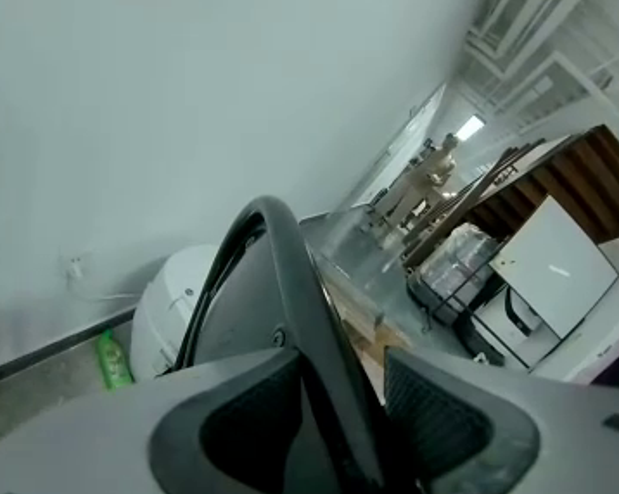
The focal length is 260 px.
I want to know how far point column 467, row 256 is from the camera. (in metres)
2.576 metres

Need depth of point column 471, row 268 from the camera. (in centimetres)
253.7 centimetres

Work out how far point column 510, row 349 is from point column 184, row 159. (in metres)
3.451 metres

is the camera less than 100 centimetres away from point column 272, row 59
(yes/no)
yes

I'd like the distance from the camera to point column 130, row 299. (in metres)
0.896 metres

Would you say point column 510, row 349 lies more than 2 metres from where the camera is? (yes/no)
yes

